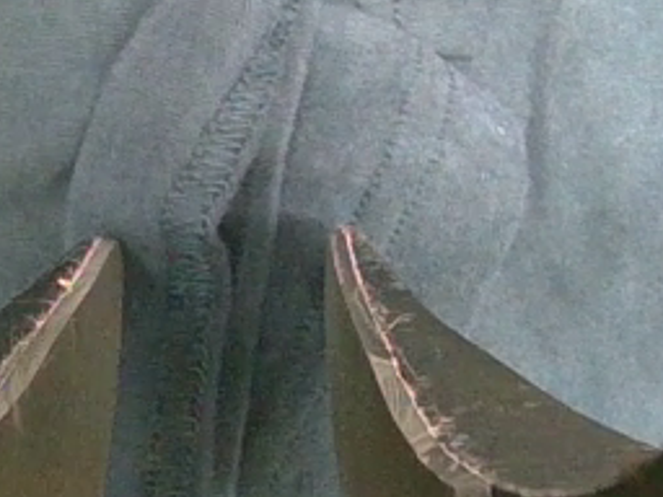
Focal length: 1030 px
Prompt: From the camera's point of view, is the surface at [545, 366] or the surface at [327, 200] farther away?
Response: the surface at [545, 366]

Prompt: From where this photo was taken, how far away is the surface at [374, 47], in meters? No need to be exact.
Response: roughly 0.17m

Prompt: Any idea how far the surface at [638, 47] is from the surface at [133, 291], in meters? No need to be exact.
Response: roughly 0.10m

